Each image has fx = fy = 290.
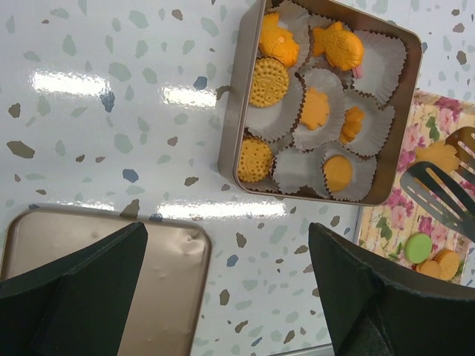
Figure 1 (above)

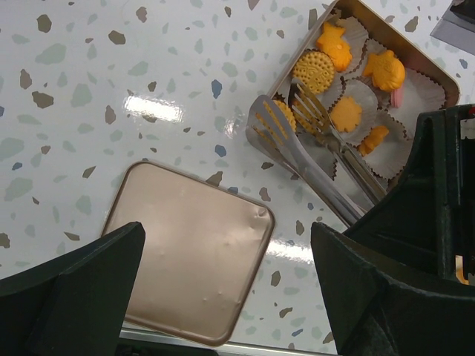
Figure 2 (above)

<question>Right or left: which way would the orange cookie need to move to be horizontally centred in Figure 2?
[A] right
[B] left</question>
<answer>B</answer>
